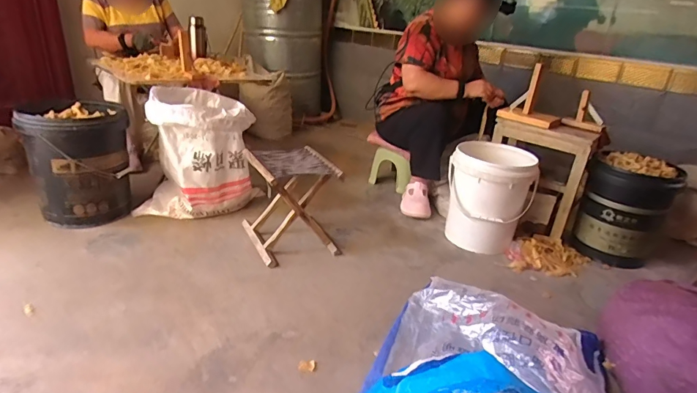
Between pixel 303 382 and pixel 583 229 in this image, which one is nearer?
pixel 303 382

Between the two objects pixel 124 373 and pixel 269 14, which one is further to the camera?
pixel 269 14

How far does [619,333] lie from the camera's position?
40.42 inches

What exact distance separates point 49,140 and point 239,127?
0.573m

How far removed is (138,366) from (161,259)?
0.421 metres

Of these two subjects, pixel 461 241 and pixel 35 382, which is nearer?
pixel 35 382

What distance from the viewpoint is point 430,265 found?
1.424 m

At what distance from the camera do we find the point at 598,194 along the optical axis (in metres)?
1.530

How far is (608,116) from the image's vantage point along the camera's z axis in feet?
6.605

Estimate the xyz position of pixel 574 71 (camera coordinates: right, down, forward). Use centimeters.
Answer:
(112.5, -62.1, 206.1)

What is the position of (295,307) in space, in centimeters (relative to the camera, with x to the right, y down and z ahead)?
(-14.9, 31.1, 117.2)

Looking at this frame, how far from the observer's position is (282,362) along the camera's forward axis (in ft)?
3.228

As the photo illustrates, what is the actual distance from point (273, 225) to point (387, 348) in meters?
0.678

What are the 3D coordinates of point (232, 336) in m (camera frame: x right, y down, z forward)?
(-0.293, 0.353, 1.059)

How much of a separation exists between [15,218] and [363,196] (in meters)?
1.297

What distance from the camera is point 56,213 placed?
1387 mm

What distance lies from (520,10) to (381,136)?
0.977 m

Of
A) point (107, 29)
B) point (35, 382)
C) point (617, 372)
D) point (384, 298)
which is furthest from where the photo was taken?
point (107, 29)

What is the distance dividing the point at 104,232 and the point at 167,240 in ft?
0.755

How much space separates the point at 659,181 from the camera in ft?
4.406

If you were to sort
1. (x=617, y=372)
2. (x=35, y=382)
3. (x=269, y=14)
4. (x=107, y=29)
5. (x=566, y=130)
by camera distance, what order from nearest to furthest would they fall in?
1. (x=35, y=382)
2. (x=617, y=372)
3. (x=566, y=130)
4. (x=107, y=29)
5. (x=269, y=14)

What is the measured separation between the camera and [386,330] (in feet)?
3.684

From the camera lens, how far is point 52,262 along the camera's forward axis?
1280mm
